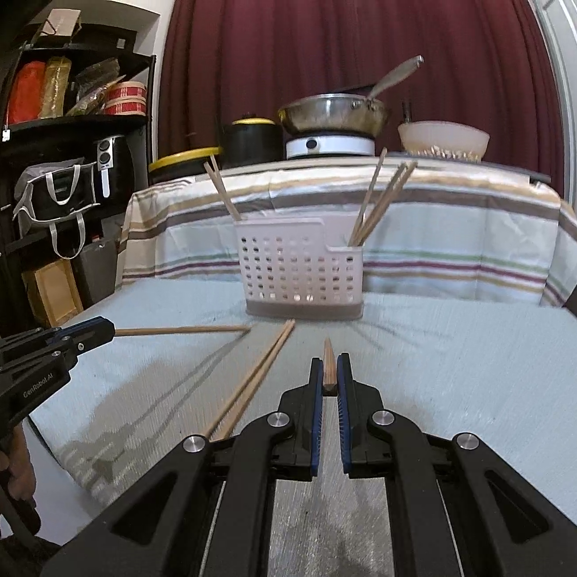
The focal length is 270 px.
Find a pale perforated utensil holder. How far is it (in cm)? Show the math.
Location: (299, 269)
Endpoints: (240, 272), (362, 264)
Apparent size = sqrt((362 - 240)^2 + (272 - 264)^2) = 122 px
Physical size ≈ 18.2 cm
Distance from the camera = focal length * physical size / apparent size = 270 * 18.2 / 122 = 40.3 cm
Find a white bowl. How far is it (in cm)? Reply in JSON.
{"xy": [430, 137], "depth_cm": 49.4}
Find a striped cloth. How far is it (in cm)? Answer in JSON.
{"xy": [464, 231], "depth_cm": 47.8}
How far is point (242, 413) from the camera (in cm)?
23.5
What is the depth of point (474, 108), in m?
0.74
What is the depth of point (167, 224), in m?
0.66
